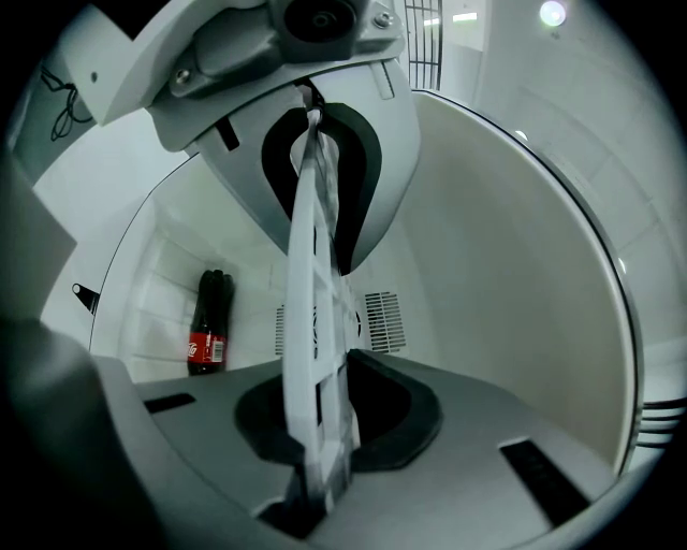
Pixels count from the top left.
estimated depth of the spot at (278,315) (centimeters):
25.0
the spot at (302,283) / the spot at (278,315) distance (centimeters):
22.0
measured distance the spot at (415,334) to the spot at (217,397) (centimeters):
22.8
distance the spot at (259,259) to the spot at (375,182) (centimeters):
28.6
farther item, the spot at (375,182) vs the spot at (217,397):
spot at (375,182)
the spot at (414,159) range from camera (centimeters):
6.4
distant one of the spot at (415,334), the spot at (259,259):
spot at (259,259)
